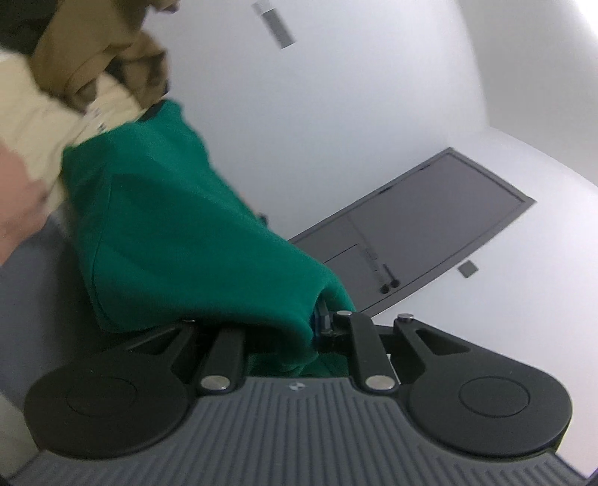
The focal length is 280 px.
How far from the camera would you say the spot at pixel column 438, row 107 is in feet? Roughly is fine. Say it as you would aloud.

six feet

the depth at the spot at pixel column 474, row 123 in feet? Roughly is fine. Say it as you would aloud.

six feet

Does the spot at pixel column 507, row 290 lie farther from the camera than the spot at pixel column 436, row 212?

no

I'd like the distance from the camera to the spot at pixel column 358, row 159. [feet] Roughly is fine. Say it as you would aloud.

six feet

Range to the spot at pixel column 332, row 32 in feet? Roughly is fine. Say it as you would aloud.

four feet

